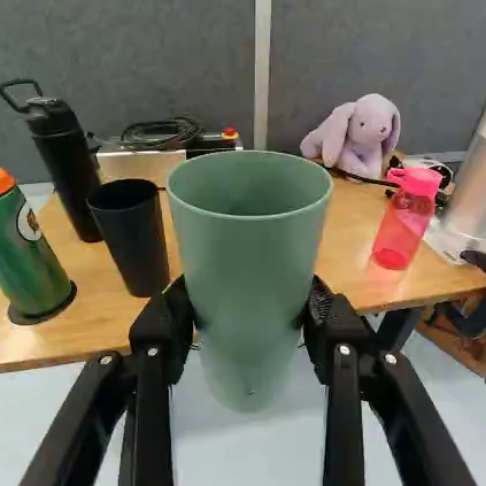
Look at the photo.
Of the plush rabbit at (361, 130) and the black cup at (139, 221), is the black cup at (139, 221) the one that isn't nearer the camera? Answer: No
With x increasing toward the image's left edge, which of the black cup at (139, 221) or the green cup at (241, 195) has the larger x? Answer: The black cup
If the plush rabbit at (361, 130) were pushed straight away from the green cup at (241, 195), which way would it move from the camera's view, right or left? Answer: Right
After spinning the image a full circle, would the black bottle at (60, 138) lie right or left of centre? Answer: Left
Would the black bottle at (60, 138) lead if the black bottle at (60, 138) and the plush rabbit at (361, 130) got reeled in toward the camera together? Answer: Yes
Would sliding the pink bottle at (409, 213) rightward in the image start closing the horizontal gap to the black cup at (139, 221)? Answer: No
